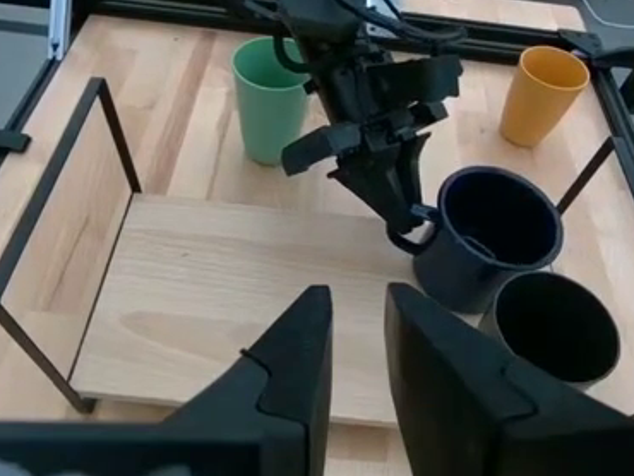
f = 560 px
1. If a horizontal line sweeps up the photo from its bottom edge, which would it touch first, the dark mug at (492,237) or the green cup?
The dark mug
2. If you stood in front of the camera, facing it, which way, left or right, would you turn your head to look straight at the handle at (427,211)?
Left
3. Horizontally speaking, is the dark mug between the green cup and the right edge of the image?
Yes
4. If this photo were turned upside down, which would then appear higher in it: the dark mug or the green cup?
The dark mug
